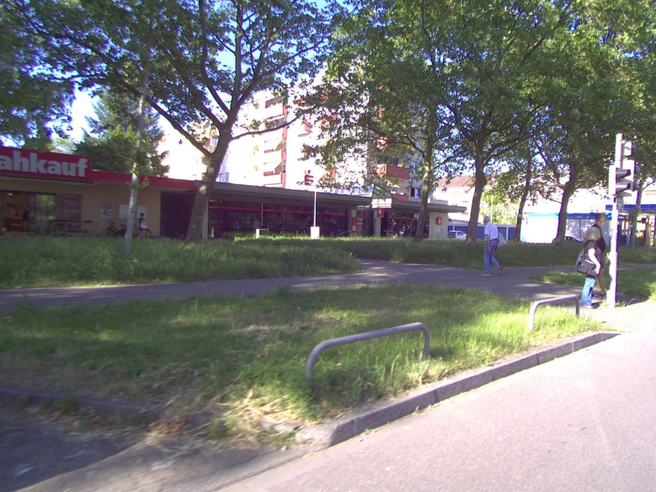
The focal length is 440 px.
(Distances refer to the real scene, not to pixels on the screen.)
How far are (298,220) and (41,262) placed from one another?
92.6 feet

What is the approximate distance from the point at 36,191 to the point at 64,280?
20.7 m

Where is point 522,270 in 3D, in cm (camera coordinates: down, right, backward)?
(80, 644, -1438)

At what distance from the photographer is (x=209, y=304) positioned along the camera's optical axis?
6.84 m

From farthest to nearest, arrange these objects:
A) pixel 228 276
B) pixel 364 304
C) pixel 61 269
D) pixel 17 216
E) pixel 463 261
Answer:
pixel 17 216
pixel 463 261
pixel 228 276
pixel 61 269
pixel 364 304

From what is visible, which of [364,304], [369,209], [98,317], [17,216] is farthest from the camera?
[369,209]

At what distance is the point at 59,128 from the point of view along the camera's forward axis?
20.7 meters

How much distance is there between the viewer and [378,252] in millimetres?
18697

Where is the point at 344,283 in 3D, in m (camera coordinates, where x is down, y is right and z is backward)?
(0.79, 0.38, -9.64)

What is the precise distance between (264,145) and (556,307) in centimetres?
5232

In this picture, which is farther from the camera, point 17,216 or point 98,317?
point 17,216

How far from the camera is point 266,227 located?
114 feet

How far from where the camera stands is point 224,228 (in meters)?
32.7

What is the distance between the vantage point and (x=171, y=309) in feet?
20.6

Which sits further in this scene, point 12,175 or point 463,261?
point 12,175

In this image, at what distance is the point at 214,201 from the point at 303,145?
12.8 metres

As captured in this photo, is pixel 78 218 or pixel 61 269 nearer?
pixel 61 269

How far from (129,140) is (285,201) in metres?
23.5

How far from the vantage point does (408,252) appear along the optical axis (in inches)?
693

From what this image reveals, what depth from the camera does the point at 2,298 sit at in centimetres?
703

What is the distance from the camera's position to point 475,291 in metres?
8.72

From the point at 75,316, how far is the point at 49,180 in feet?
74.0

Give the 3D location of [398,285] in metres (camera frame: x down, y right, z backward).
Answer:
(0.81, 1.52, -9.48)
